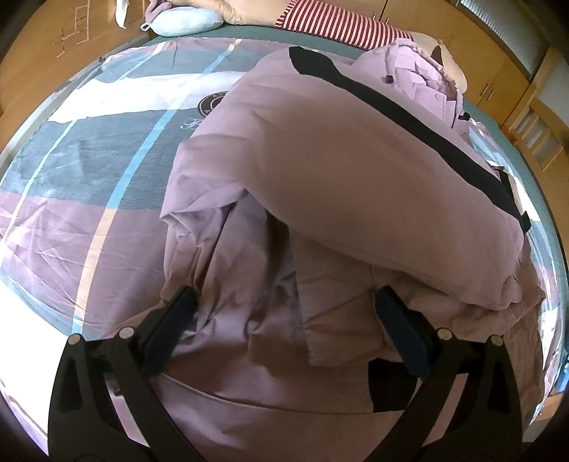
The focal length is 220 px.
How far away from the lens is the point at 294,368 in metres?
0.094

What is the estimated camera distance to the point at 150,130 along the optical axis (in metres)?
0.195

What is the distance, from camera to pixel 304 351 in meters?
0.100

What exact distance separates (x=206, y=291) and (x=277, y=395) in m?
0.064

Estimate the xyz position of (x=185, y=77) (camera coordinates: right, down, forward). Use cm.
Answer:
(-15.6, -24.2, 26.3)

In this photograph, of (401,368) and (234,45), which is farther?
(234,45)

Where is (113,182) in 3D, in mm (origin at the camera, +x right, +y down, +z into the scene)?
(-158, -44, 157)

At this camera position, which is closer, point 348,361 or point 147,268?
point 348,361

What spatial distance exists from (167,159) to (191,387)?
0.605 ft

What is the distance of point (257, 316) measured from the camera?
10.7 cm

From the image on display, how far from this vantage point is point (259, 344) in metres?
0.100

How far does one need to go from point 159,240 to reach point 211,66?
0.331 meters

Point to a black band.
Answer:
[408, 117]

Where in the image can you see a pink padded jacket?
(338,170)

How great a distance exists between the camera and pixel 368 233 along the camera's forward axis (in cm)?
9.4

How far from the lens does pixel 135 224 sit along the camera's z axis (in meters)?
0.142

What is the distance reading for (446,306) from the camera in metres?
0.098

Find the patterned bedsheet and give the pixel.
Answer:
(89, 170)

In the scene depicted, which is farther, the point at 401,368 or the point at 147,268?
the point at 147,268

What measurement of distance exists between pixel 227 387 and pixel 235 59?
0.465m
